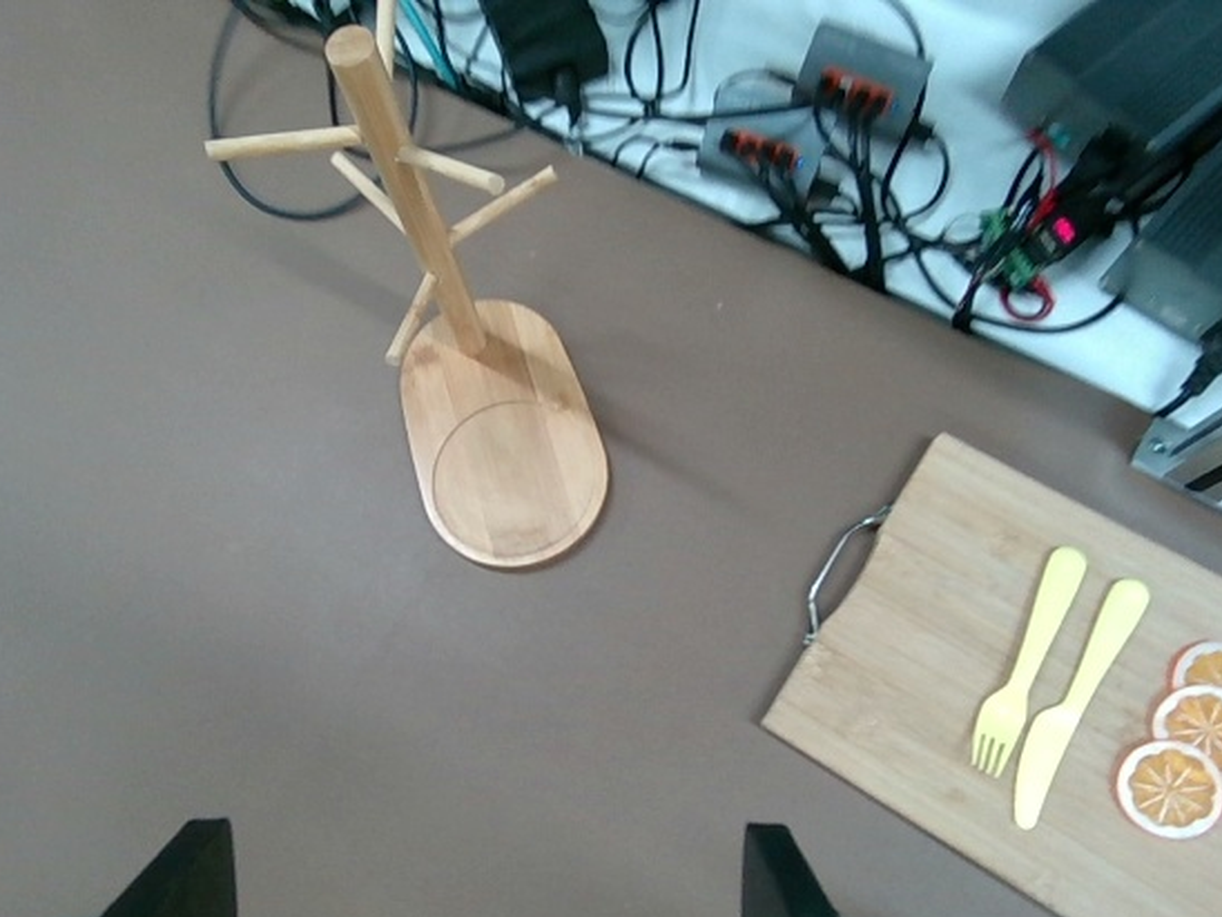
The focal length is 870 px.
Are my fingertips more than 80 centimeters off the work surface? no
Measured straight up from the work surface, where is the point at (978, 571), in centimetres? 1.8 centimeters
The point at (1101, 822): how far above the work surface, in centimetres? 1.7 centimeters
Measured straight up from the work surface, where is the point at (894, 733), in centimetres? 1.7 centimeters
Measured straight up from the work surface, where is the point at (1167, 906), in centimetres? 1.6 centimeters
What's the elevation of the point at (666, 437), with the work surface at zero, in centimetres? 0.0 centimeters
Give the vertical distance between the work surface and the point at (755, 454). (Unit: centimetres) 0.0 centimeters
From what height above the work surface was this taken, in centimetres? 59.7 centimeters
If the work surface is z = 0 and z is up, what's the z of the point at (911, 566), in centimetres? 1.8 centimeters
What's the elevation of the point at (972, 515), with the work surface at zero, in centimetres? 1.8 centimeters
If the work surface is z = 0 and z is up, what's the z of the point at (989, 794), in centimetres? 1.6 centimeters
